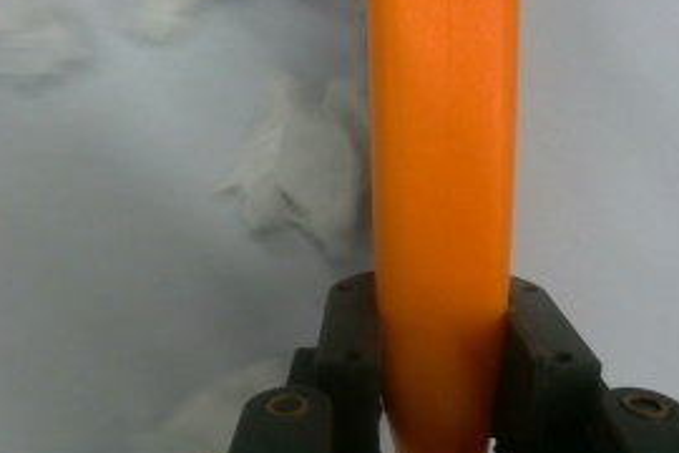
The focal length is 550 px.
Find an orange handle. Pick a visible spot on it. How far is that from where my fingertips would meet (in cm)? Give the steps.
Where the fingertips would meet: pixel (427, 320), depth ≈ 11.2 cm
Orange handle: pixel (441, 31), depth ≈ 7.5 cm
Ahead = object depth - fingertip depth = 7.5 - 11.2 = -3.7 cm
Right of the fingertips ≈ -0.1 cm
Down from the fingertips ≈ -4.2 cm
Distance = √(ahead² + right² + down²) = √((-3.7)² + (-0.1)² + (-4.2)²) = 5.6 cm
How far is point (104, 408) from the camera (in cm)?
14.7
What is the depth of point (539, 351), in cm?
7.7
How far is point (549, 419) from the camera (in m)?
0.08
